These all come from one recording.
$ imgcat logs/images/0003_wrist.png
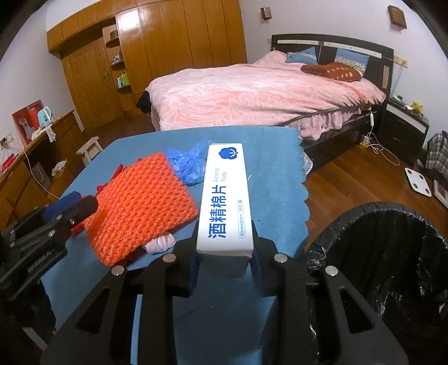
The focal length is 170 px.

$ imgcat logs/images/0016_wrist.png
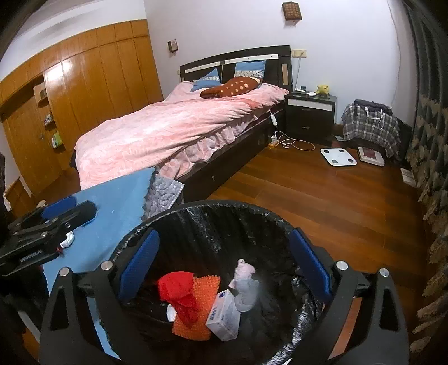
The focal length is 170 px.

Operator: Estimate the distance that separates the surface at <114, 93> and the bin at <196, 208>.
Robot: 334.4 centimetres
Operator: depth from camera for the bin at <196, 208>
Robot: 33.9 centimetres
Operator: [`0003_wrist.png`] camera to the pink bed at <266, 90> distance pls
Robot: 65.3 centimetres
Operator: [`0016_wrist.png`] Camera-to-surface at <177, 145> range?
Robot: 86.8 centimetres
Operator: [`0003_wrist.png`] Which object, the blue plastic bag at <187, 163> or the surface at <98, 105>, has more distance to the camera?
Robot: the surface at <98, 105>
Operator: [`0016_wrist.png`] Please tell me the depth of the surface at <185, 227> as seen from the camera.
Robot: 33.7 centimetres
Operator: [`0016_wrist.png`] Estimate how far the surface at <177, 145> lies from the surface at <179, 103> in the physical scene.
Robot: 96.1 centimetres
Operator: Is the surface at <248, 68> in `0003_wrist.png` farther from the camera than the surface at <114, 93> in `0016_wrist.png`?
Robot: no
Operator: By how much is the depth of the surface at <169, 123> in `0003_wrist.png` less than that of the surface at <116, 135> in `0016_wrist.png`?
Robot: 41.3 centimetres
